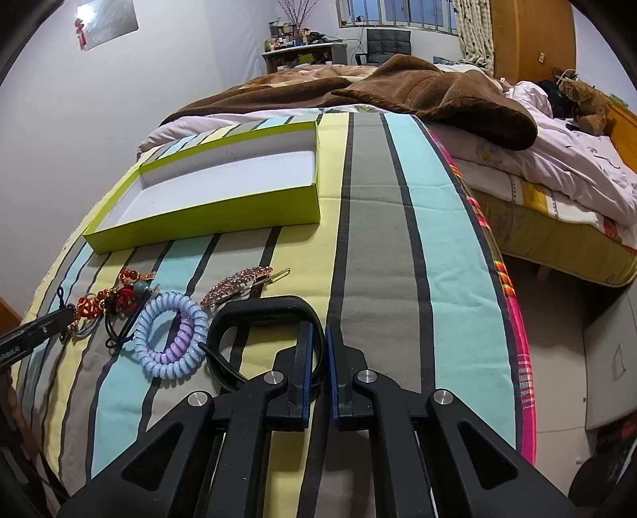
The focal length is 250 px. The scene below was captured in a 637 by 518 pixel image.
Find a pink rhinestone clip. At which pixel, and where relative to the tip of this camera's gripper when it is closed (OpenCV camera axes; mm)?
(238, 285), offset (-52, -25, 25)

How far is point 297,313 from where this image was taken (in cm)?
12.4

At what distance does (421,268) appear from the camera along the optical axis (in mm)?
144

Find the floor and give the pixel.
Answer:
[557,318]

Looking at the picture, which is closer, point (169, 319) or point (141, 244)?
point (169, 319)

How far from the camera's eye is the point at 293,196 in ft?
0.540

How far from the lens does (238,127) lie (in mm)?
370

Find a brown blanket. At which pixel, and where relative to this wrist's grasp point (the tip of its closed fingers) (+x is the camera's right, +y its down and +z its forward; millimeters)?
[438, 92], offset (278, -439, 275)

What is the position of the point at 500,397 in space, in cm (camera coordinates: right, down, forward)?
(9.2, 6.5, 8.4)

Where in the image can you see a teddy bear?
(589, 104)

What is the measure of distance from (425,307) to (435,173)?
146mm

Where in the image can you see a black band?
[254,305]

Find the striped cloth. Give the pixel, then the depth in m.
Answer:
(374, 238), 0.166 m

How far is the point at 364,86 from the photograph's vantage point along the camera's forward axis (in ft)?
1.705

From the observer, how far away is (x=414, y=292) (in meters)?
0.135

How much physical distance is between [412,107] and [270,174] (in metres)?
0.449

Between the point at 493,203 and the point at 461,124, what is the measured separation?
0.180 meters

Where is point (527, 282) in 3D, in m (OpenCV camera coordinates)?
(0.562, 0.040, 0.472)

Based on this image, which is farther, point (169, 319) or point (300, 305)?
point (169, 319)

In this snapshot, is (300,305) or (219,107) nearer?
(300,305)

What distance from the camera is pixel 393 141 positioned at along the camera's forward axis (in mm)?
265

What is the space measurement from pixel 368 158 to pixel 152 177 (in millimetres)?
307

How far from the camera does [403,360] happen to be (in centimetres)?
11.1
